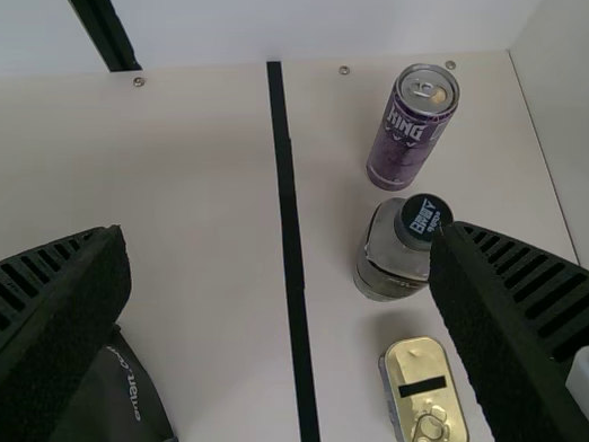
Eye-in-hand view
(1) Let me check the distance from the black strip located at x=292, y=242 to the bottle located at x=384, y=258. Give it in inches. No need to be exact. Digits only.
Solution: 6
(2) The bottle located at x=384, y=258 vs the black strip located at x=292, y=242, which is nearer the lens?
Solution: bottle
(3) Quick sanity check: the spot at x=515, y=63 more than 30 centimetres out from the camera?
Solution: yes
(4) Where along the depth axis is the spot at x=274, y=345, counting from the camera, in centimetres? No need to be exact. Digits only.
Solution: 44
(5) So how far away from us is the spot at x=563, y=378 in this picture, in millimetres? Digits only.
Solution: 62
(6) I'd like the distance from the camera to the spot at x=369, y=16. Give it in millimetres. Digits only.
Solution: 499
